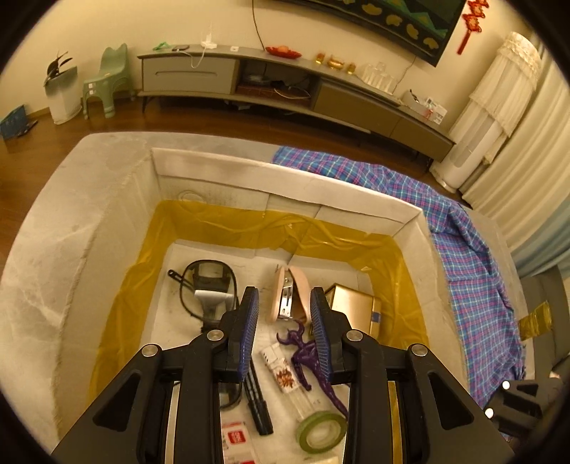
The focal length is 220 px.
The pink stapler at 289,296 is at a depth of 19.5 centimeters.
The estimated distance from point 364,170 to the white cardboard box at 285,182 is 26.2 centimeters.
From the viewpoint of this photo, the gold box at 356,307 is 17.7 centimeters away.
